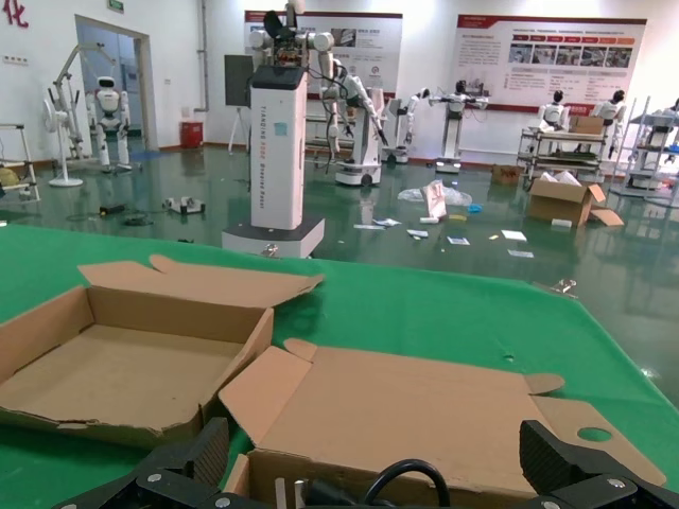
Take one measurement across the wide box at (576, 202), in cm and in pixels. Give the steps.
Actual size ≈ 39.8 cm
Endpoints: (574, 225), (578, 186)
Size in pixels = √((578 − 574)² + (225 − 186)²) = 39 px
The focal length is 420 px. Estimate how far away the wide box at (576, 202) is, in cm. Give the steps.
Distance = focal length × actual size ÷ size in pixels = 420 × 39.8 ÷ 39 = 428.6 cm
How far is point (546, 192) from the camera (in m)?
4.369
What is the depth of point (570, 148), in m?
5.886
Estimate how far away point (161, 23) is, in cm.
603.4
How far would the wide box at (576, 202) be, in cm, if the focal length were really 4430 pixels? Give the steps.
Distance = focal length × actual size ÷ size in pixels = 4430 × 39.8 ÷ 39 = 4520.9 cm
